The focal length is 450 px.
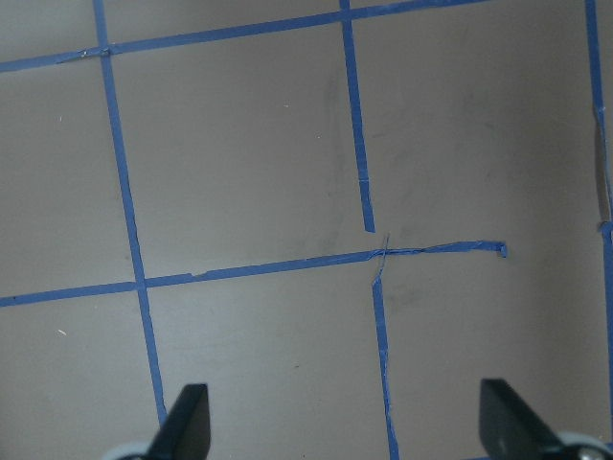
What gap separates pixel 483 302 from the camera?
460 millimetres

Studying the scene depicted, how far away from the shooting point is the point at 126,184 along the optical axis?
45.4 centimetres

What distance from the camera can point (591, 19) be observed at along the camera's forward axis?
16.76 inches

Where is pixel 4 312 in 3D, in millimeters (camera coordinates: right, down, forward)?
(-324, 87, 472)

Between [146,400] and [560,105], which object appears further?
[146,400]

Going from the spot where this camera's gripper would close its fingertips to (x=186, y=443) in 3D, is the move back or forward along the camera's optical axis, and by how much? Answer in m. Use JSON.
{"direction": "back", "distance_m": 0.041}

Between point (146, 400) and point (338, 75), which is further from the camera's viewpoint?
point (146, 400)

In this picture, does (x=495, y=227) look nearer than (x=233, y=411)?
Yes

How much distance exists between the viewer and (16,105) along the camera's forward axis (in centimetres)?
44.8

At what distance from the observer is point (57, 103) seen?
447 millimetres

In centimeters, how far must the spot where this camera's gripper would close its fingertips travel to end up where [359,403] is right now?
34.2

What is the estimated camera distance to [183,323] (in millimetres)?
470

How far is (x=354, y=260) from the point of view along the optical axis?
1.503 feet

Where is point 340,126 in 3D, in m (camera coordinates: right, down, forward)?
(0.033, -0.104, 0.443)

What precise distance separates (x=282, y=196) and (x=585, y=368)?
365 millimetres

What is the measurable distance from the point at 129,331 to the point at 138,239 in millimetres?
99

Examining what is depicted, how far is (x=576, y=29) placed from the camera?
0.427 meters

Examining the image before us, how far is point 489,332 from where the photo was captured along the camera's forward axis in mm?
463

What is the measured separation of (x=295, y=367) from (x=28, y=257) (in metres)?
0.304

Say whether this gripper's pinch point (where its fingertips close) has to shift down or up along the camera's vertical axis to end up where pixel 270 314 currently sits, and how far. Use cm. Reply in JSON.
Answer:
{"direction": "down", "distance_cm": 2.9}

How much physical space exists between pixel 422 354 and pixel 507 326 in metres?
0.092

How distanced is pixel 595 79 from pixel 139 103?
450 millimetres

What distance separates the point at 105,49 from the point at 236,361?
0.344 meters

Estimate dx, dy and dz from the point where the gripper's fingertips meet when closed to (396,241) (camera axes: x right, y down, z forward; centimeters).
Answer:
(7.8, -4.8, 29.5)

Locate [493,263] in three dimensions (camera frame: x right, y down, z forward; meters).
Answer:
(0.190, 0.032, 0.455)
